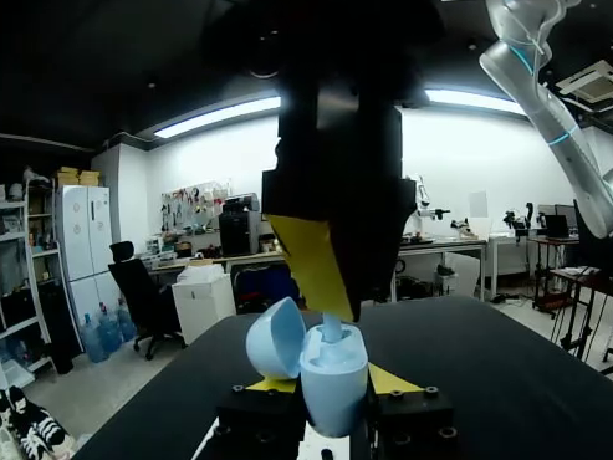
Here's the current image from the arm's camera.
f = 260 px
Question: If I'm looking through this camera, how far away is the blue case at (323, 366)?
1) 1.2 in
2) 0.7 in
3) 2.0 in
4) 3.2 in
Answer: 4)

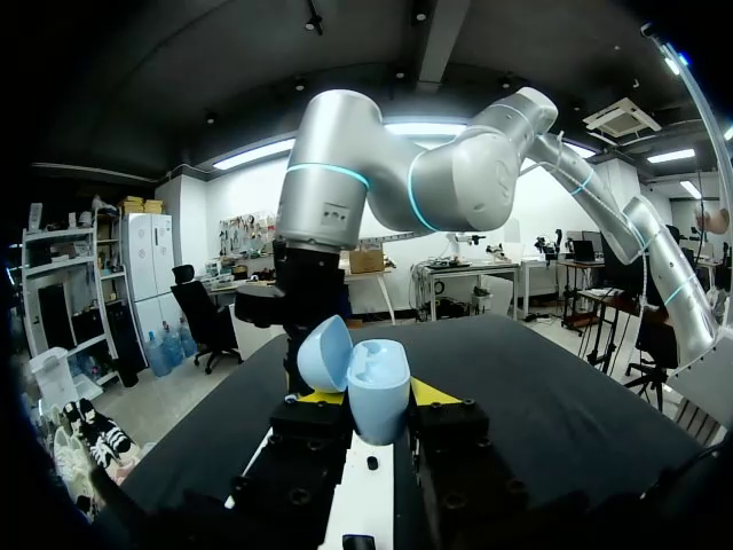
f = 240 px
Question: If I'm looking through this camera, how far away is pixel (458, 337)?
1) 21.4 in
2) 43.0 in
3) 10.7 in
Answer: 1)

